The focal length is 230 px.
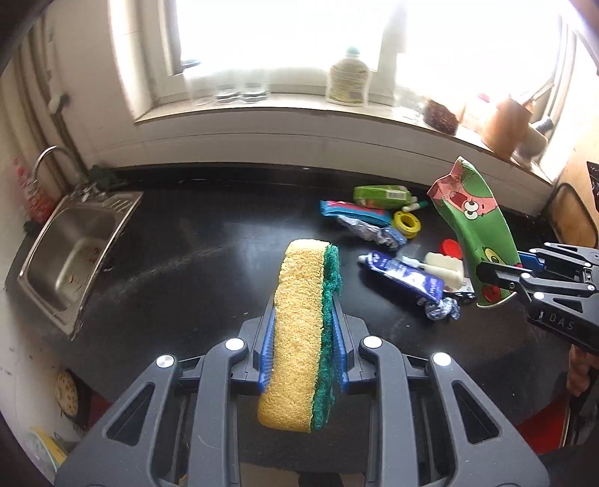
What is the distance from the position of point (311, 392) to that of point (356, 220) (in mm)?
327

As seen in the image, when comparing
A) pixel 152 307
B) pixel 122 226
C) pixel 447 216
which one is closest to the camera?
pixel 447 216

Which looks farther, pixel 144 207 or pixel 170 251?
pixel 144 207

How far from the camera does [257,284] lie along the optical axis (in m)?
0.344

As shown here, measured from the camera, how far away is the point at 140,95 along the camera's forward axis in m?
0.368

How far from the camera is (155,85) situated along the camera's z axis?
0.384 m

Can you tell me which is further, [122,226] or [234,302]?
[122,226]

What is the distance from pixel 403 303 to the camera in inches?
12.87

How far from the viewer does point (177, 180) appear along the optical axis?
49.9 cm

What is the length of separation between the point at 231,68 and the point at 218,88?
5.0 centimetres

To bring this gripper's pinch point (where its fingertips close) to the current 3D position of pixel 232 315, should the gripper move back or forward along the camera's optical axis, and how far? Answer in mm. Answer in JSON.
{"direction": "forward", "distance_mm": 181}

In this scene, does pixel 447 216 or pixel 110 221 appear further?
pixel 110 221

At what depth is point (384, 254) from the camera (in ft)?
1.169

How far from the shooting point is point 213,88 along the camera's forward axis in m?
0.371

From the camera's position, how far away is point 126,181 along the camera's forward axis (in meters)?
0.503

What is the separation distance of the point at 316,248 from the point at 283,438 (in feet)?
0.847

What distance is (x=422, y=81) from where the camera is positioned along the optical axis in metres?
0.300

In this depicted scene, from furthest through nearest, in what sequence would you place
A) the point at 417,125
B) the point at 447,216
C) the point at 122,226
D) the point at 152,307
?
1. the point at 122,226
2. the point at 417,125
3. the point at 152,307
4. the point at 447,216

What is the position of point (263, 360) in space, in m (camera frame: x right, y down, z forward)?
(-0.013, 0.042, 0.074)

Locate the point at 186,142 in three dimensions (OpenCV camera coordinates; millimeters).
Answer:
(-253, -225, 433)

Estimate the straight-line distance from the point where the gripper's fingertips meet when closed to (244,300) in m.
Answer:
0.219

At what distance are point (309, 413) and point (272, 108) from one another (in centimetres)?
43.1

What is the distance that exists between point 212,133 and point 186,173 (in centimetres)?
13.1

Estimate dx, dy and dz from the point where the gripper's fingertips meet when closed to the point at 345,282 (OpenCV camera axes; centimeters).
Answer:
(7.1, 2.5, 21.9)

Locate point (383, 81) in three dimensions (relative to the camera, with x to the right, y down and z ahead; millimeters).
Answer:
(166, -320, 351)

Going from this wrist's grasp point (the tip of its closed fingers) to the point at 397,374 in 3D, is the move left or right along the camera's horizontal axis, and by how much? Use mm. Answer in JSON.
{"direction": "right", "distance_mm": 31}

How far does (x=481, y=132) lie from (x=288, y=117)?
1.417ft
